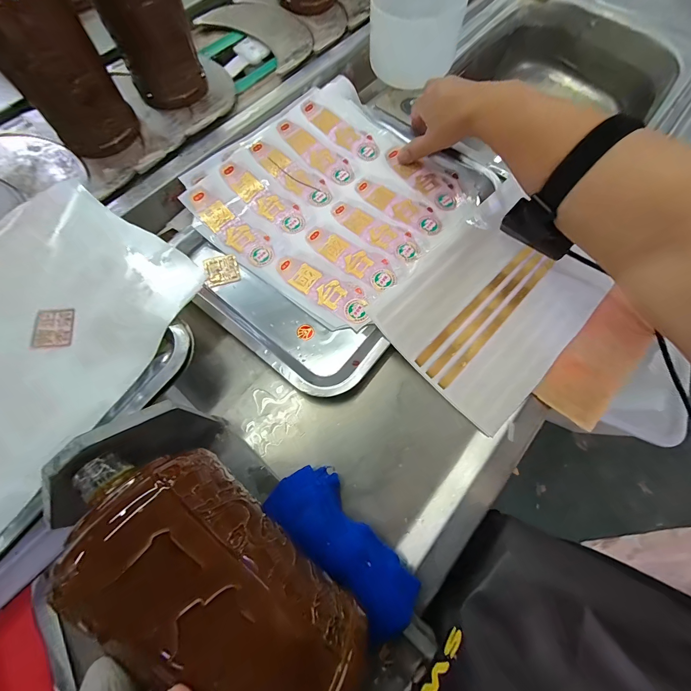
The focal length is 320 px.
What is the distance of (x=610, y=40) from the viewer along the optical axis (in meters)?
0.559

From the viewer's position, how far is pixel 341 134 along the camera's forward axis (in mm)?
422

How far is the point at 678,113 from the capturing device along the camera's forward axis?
477 millimetres

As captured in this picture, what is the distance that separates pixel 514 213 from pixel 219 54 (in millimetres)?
484

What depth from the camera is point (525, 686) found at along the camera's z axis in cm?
14.5

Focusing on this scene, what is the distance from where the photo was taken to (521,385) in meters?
0.312

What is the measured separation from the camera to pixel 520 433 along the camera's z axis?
0.298 m

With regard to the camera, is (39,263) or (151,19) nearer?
(39,263)

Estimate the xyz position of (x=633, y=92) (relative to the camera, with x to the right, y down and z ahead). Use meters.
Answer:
(0.520, -0.456, 0.573)

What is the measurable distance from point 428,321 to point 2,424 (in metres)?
0.378

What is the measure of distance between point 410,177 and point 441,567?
0.421m

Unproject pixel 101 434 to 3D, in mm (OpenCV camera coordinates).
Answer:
(-142, 52, 184)

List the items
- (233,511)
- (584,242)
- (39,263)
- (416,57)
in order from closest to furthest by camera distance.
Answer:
(233,511) → (584,242) → (39,263) → (416,57)

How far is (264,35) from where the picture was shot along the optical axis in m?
0.470

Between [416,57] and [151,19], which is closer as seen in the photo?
[151,19]

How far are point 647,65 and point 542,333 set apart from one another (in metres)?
0.598

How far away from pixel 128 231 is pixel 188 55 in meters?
0.262

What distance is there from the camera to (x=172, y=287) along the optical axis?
293 millimetres

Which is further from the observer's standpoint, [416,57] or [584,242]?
[416,57]

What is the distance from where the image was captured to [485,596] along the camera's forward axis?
18.8 centimetres

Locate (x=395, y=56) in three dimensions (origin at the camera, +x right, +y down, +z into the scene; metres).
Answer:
(0.069, -0.395, 0.435)

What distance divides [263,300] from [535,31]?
736mm

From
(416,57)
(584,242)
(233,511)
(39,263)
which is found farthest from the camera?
(416,57)
